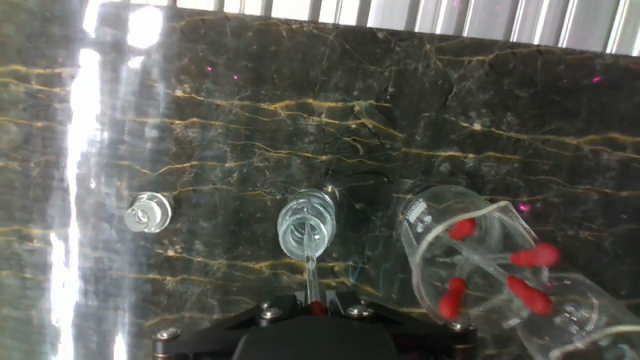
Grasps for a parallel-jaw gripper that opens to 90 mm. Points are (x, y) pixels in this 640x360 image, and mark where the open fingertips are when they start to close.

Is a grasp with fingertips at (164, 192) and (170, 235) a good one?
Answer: No

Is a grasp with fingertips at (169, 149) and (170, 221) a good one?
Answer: No

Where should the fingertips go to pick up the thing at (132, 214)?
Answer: [[140, 247], [142, 177]]

